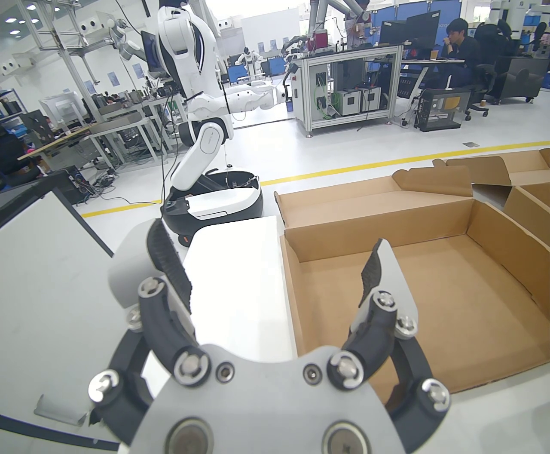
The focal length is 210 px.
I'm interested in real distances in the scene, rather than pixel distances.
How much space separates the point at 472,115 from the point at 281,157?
107.37 inches

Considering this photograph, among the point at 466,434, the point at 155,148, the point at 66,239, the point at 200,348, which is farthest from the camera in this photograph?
the point at 155,148

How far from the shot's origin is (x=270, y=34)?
4044mm

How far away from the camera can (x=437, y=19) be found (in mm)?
1808

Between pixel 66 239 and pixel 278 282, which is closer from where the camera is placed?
pixel 278 282

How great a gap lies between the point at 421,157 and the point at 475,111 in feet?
6.216

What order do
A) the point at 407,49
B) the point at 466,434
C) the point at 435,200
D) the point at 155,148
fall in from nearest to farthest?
1. the point at 466,434
2. the point at 435,200
3. the point at 407,49
4. the point at 155,148

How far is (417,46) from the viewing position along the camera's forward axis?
2165mm

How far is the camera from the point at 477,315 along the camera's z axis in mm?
233

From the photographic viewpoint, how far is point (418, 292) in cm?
27.3

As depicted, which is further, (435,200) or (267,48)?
(267,48)

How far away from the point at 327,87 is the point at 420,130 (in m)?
1.297

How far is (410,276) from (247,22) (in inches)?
222.91

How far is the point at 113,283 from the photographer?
80mm

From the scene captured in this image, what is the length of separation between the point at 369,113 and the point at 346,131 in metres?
0.398

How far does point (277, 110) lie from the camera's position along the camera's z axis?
4.147 meters

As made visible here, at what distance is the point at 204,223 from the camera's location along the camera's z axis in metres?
1.336

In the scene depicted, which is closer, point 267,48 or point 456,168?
point 456,168

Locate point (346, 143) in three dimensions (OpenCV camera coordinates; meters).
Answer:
(0.964, -1.062, 2.502)

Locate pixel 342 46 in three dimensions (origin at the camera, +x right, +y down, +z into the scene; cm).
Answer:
(96.8, -238.6, 253.7)

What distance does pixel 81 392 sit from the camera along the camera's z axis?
35.8cm

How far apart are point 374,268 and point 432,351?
0.209 metres

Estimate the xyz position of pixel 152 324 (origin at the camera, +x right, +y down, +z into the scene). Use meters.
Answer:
(-0.040, 0.033, 0.069)
